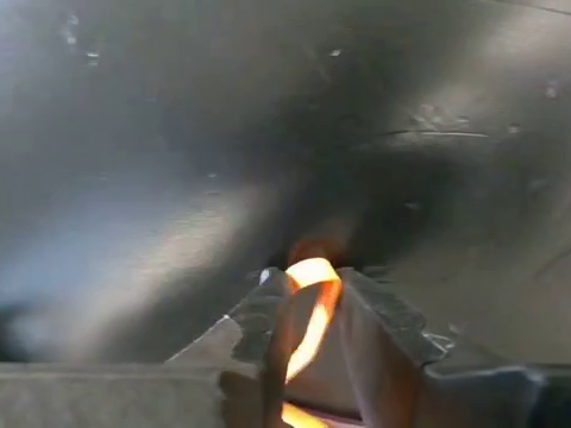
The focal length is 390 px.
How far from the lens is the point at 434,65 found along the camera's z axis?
0.079m

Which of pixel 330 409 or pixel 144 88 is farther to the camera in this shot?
pixel 330 409

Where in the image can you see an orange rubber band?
(314, 276)

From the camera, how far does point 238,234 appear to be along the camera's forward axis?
0.333ft

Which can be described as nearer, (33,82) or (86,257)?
(33,82)

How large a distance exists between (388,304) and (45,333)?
0.374ft

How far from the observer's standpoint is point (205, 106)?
0.288ft

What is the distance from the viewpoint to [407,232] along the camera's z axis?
9.6cm

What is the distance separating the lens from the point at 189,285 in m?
0.111

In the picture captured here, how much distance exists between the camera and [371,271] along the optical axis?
102 mm

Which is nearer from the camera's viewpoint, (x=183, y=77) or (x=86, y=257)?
(x=183, y=77)

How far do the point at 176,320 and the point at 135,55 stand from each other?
75 millimetres

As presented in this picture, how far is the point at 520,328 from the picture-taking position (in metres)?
0.104

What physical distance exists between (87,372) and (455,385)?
0.135 ft

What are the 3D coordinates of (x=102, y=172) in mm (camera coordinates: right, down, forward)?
(-47, -10, 98)

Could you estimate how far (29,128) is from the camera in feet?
0.312

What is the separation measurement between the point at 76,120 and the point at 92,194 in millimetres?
19

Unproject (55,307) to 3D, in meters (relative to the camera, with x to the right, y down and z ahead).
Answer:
(-0.073, 0.030, 0.121)
